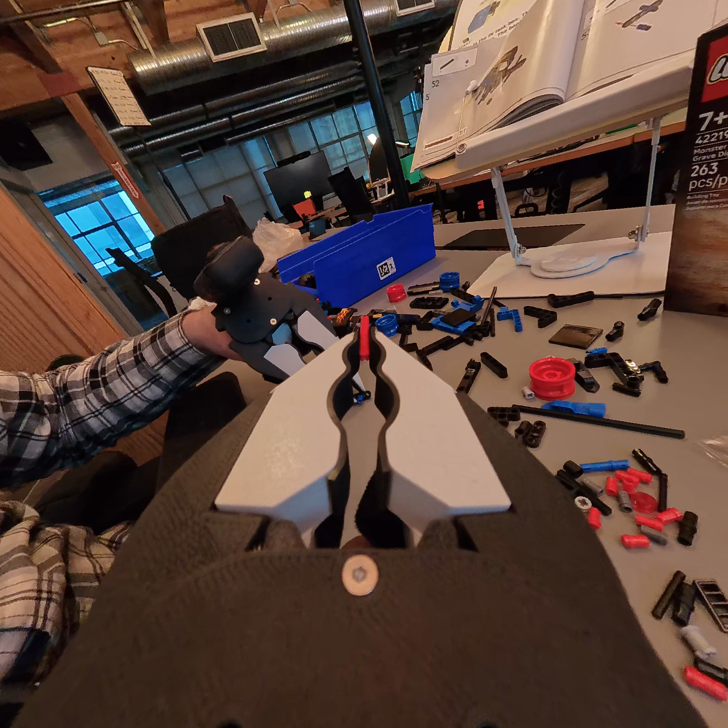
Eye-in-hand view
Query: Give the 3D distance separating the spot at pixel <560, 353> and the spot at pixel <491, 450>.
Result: 25.2 cm
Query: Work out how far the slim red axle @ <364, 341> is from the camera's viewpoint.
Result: 13.3 cm
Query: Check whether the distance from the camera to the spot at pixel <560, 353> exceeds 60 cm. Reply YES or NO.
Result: NO
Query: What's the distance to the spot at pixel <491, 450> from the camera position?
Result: 7.6 cm
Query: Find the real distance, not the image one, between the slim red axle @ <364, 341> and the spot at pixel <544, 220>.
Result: 65.4 cm
